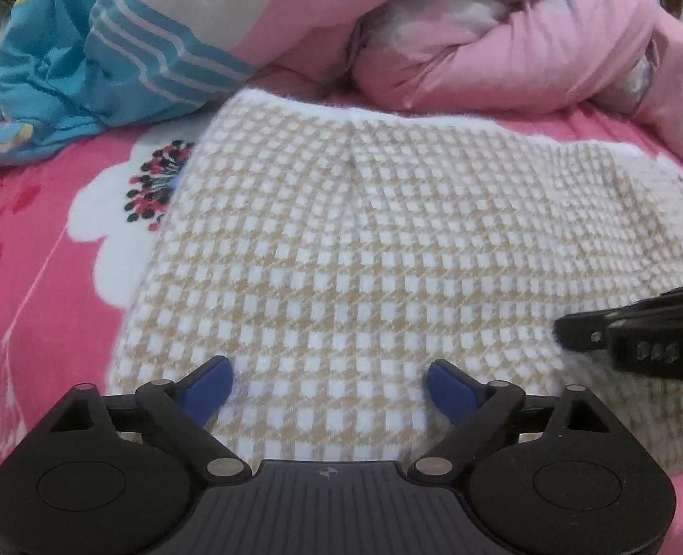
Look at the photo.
Query: does the spot at [566, 411] sit closer to the lens than the spot at [541, 324] does
Result: Yes
Query: Tell me how far into the scene the spot at [599, 146] sits, measured from the camera. I need it in inches. Just the number.
Result: 9.2
Query: The spot at [136, 232] and the spot at [540, 253]: which is further from the camera?
Result: spot at [136, 232]
Query: Find the distance between the spot at [270, 308] and the camera. I need it in inches. Just the number.
Result: 6.2
Query: What's the depth to the spot at [329, 406] in inches? Just the number.
Result: 5.3
